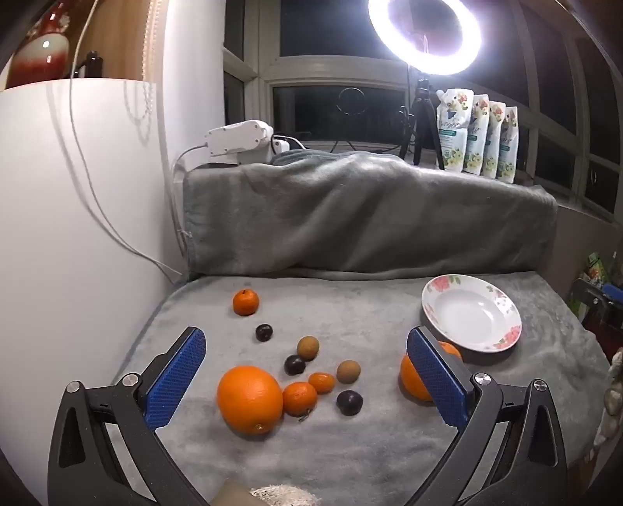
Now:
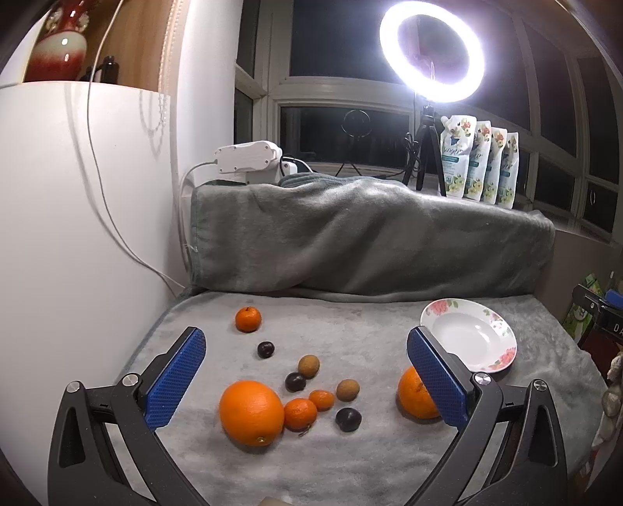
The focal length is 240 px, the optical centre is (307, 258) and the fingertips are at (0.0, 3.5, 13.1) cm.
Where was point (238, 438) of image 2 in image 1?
[237, 426]
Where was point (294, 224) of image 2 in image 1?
[288, 203]
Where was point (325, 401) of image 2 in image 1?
[325, 384]
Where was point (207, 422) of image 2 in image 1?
[207, 410]
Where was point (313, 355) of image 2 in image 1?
[312, 336]
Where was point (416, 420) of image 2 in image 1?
[419, 402]
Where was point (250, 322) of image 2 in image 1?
[248, 305]
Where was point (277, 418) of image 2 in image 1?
[276, 404]
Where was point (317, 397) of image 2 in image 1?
[317, 380]
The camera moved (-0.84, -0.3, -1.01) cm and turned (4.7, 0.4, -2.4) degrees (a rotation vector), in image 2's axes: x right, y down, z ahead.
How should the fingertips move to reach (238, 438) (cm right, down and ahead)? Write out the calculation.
Match in image 1: (237, 426)
Lens distortion: too large to triangulate
Depth by eye ≈ 16.8 cm
Right of the camera ≈ -6.3 cm
Down from the camera ≈ 16.6 cm
Offset = (right, down, depth) − fingertips = (-6.3, 16.6, 16.8) − (0.0, 3.5, 13.1) = (-6.3, 13.1, 3.7) cm
Would the fingertips close on that exact spot? no
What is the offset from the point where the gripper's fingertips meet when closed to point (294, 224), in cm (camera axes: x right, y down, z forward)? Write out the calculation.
Match in image 1: (288, 203)
Lens distortion: small
With the camera's turn undone = (288, 203) rotated by (-4.7, -0.4, 2.4) degrees = (288, 223)
Shift in x = 288 − 294 = -6 px, too small to triangulate
Depth by eye ≈ 38.4 cm
Right of the camera = (x − centre x) × depth / focal length = (294 − 307) × 38.4 / 240 = -2.1 cm
Down from the camera = (y − centre y) × depth / focal length = (224 − 258) × 38.4 / 240 = -5.4 cm
Offset = (right, down, depth) − fingertips = (-2.1, -5.4, 38.4) − (0.0, 3.5, 13.1) = (-2.1, -8.9, 25.3) cm
Would the fingertips close on that exact spot? no
